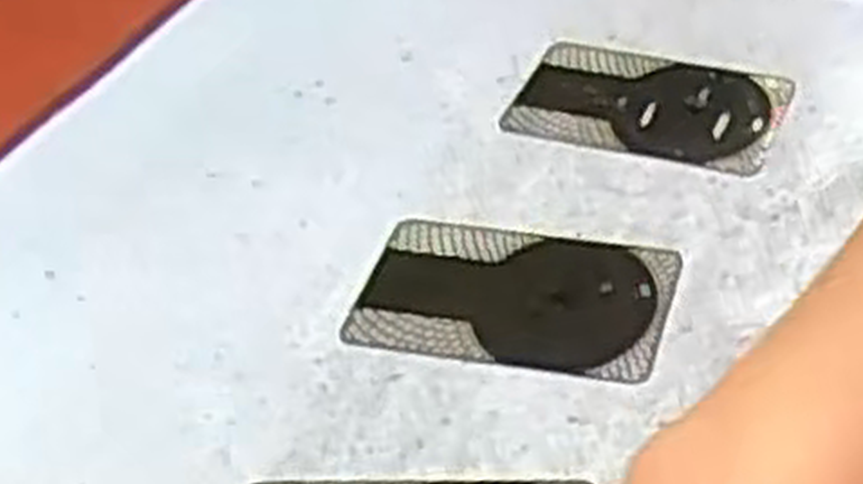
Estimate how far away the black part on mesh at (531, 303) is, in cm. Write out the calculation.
Edge pixels: (367, 279), (665, 320)
True size ≈ 8.4 cm
Size in pixels = √((665 - 367)² + (320 - 279)²) = 301 px
Focal length ≈ 1370 px
Distance from the camera = focal length × true size / size in pixels = 1370 × 8.4 / 301 = 38.2 cm
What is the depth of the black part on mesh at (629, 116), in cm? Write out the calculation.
Edge pixels: (523, 83), (774, 129)
True size ≈ 8.2 cm
Size in pixels = √((774 - 523)² + (129 - 83)²) = 255 px
Distance from the camera = focal length × true size / size in pixels = 1370 × 8.2 / 255 = 44.1 cm
